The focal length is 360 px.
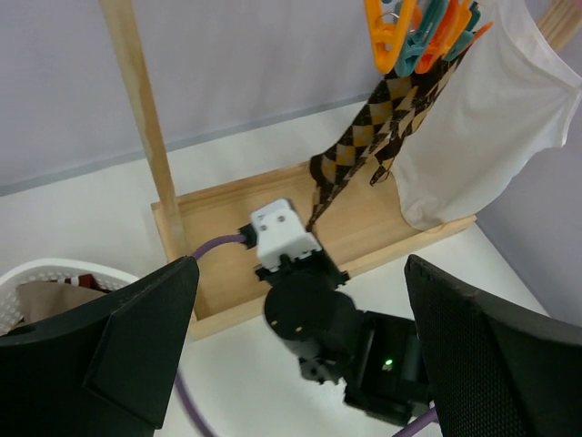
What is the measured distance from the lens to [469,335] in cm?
9.1

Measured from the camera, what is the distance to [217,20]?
0.582m

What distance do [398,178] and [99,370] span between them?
74.8cm

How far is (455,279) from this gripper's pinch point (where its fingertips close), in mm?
61

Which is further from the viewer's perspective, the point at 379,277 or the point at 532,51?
the point at 379,277

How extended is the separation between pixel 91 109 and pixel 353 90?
0.592 meters

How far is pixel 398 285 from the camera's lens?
653mm

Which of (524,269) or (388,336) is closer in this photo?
(388,336)

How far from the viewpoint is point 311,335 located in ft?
0.864

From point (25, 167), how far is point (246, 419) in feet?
1.909

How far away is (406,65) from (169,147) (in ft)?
1.952

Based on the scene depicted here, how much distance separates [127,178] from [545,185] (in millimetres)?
784

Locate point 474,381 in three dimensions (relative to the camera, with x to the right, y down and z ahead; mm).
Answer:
(45, 41, 89)

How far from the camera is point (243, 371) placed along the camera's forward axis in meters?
0.541

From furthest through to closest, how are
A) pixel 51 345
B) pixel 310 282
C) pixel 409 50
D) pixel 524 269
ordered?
pixel 524 269, pixel 310 282, pixel 409 50, pixel 51 345

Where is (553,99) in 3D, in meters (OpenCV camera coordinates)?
(0.317, -0.147, 0.432)

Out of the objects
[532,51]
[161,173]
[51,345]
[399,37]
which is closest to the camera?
[51,345]

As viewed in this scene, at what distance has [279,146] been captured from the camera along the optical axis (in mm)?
782

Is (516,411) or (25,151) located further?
(25,151)

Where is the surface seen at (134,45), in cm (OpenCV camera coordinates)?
(-10.4, -11.1, 22.6)

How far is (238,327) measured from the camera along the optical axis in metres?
0.574

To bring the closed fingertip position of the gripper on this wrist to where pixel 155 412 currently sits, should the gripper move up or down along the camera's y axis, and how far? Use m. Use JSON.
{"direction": "down", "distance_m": 0.041}

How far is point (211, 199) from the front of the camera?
65.1 centimetres

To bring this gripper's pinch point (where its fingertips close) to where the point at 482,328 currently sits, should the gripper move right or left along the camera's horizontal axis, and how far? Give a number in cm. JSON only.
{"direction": "right", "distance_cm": 4.4}

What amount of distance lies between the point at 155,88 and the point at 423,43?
0.527m

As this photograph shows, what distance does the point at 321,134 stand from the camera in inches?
32.28

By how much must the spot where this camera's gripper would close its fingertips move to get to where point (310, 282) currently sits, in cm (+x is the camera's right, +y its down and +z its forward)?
(1.1, 3.2, 14.0)
